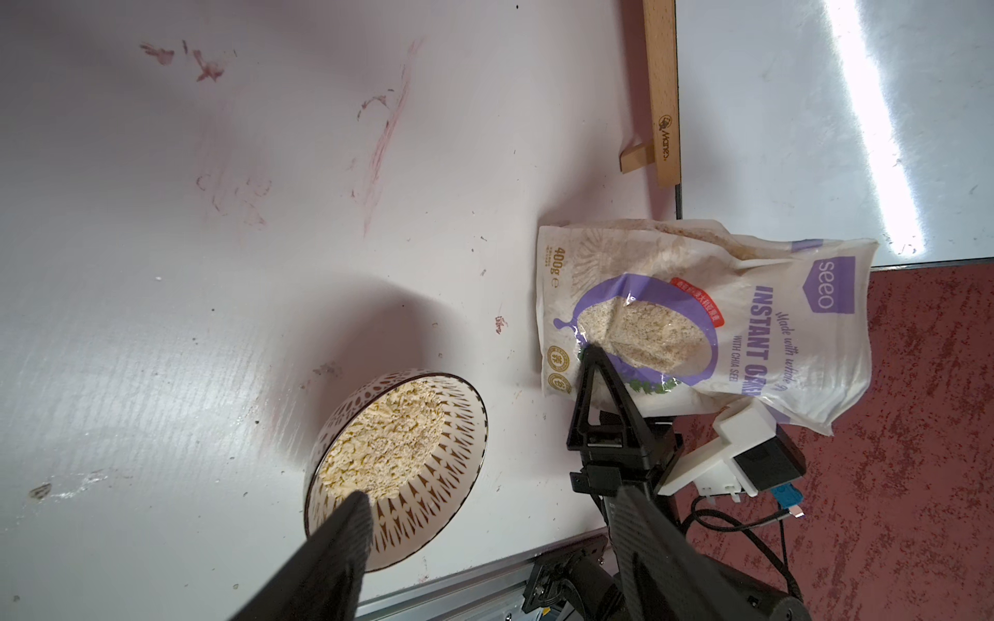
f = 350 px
Q: The patterned bowl at (412, 516) closer than 0.24 m to the fingertips? (Y/N)
A: Y
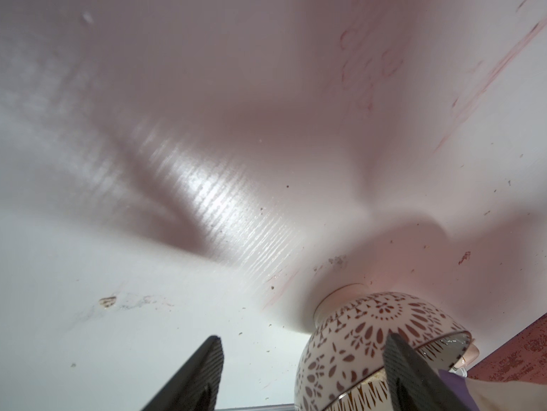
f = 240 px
Q: The patterned bowl at (340, 386) closer than 0.05 m to the fingertips? (Y/N)
A: Y
